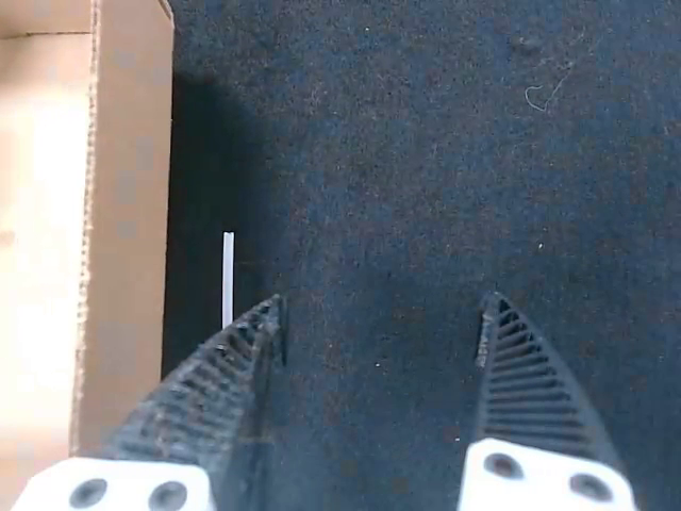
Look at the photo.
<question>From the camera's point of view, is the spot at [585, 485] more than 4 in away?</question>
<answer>nope</answer>
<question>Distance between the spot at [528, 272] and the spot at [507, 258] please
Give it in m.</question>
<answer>0.010 m</answer>
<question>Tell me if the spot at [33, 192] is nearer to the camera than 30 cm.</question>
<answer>yep</answer>
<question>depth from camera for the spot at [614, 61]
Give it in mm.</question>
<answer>200 mm</answer>
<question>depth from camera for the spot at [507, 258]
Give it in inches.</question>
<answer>7.3 in</answer>
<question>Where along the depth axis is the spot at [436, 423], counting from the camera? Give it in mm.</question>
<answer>174 mm</answer>
